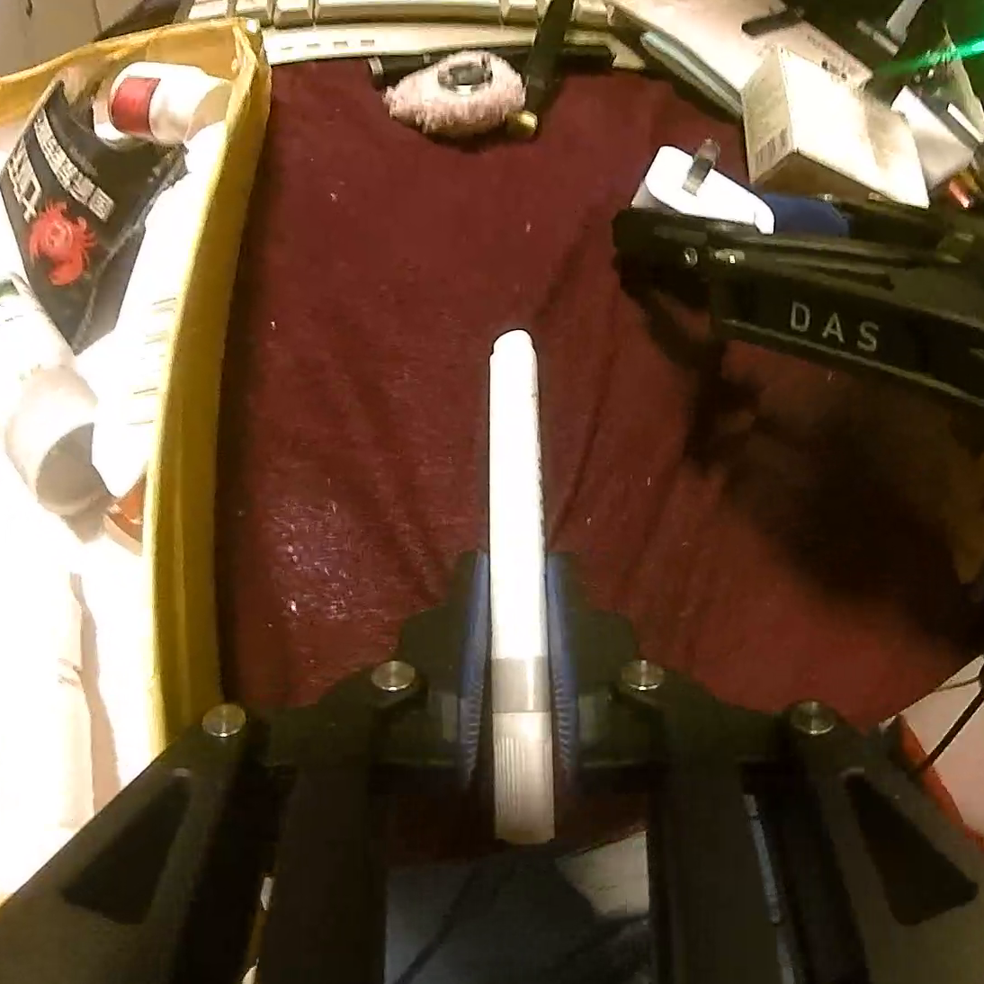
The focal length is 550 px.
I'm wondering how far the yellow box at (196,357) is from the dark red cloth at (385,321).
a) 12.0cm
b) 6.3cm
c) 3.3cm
b) 6.3cm
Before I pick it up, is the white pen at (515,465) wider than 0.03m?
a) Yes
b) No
b) No
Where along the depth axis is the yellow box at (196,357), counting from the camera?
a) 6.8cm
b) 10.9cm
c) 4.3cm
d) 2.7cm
b) 10.9cm
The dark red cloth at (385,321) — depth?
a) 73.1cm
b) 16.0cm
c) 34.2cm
b) 16.0cm
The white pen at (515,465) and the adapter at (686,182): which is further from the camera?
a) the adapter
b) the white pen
a) the adapter
